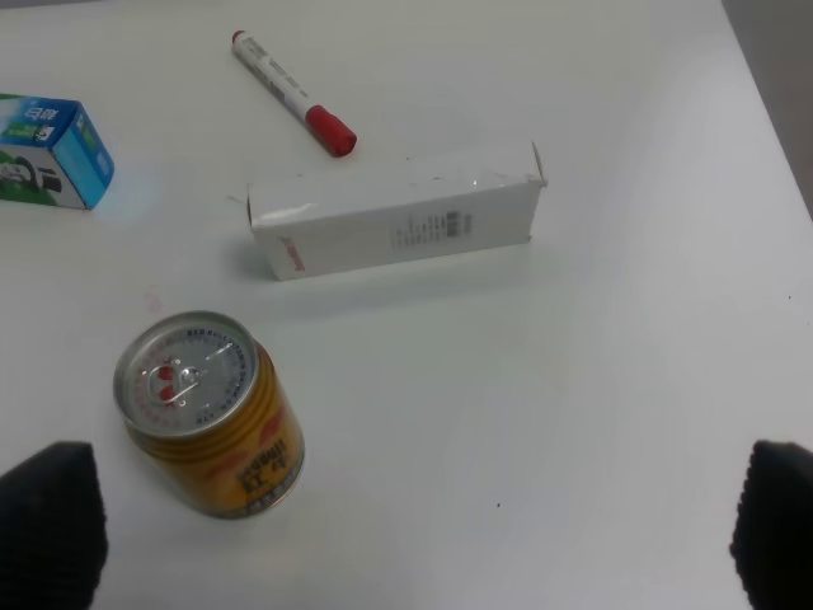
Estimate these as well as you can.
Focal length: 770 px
Along where the gripper points, the separation between its tips and the can at <201, 400> is 0.18 m.
The sideways correction needed to align the end effector with the can at <201, 400> is 0.08 m left.
